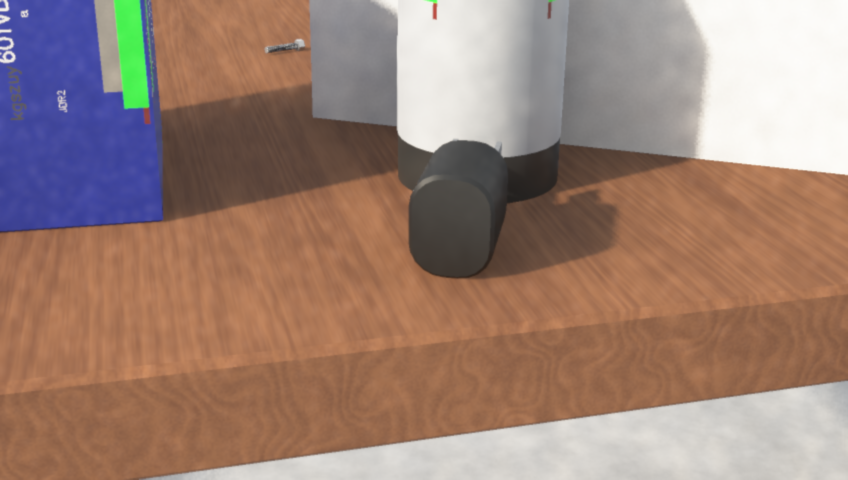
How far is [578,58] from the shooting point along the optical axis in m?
0.381

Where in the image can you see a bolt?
[284, 47]

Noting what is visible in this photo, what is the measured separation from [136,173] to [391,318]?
94 mm

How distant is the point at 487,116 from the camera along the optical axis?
1.084 feet

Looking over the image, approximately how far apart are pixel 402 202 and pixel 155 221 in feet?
0.240

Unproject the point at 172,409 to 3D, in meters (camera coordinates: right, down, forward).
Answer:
(-0.057, 0.038, 0.256)

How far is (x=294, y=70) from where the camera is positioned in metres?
0.478

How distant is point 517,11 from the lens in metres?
0.319

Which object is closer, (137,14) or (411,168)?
(137,14)

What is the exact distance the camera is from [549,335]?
0.275 m

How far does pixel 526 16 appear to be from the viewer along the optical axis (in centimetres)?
32.1

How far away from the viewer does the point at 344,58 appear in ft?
1.334

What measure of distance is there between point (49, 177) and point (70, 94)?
25mm

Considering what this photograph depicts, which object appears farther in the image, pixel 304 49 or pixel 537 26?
pixel 304 49

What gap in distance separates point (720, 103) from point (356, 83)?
128 millimetres

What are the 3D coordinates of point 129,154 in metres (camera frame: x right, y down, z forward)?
(-0.082, -0.024, 0.316)

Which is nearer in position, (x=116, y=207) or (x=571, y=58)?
(x=116, y=207)

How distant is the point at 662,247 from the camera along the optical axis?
31.4 cm
